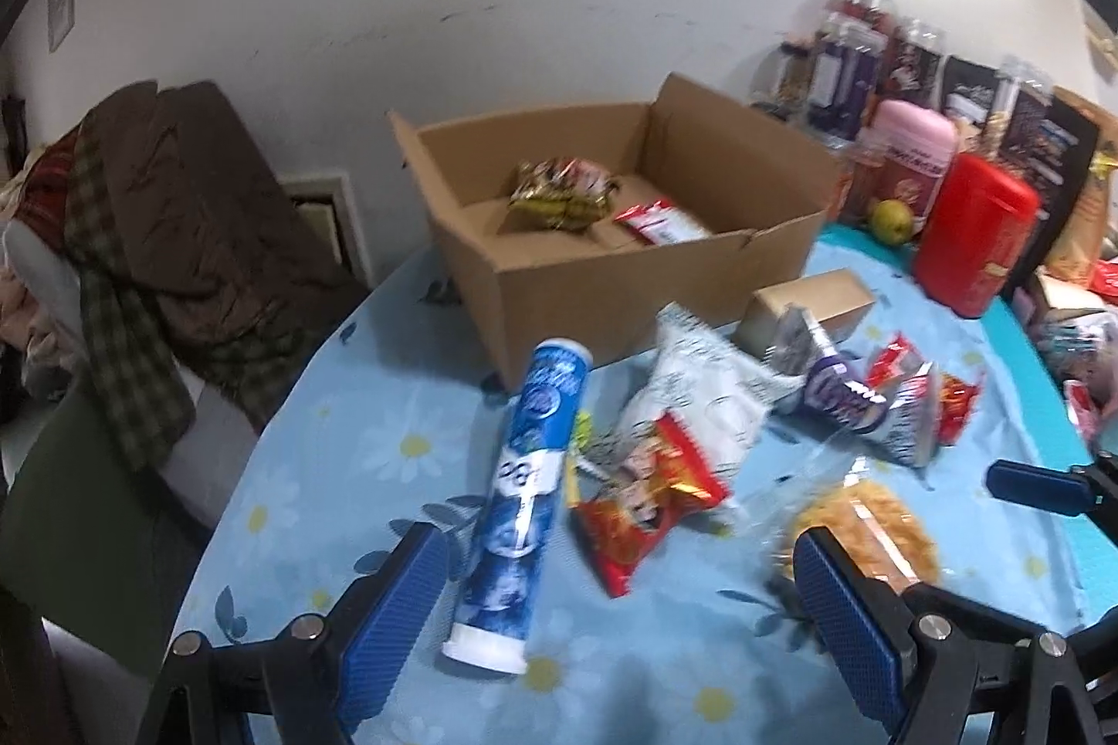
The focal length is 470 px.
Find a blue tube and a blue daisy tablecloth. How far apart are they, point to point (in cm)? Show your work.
Blue tube: pixel (525, 491), depth ≈ 18.1 cm
Blue daisy tablecloth: pixel (663, 706), depth ≈ 16.0 cm
Gap in the image plane ≈ 10.3 cm
Depth gap = 18.1 - 16.0 = 2.1 cm
Distance = √(gap in the image plane² + depth gap²) = √(10.3² + 2.1²) = 10.5 cm
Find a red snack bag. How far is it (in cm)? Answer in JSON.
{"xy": [657, 499], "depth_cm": 18.2}
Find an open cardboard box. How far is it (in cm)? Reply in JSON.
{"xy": [618, 275], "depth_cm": 23.0}
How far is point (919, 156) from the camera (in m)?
0.40
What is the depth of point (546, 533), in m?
0.18
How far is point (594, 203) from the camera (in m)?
0.35
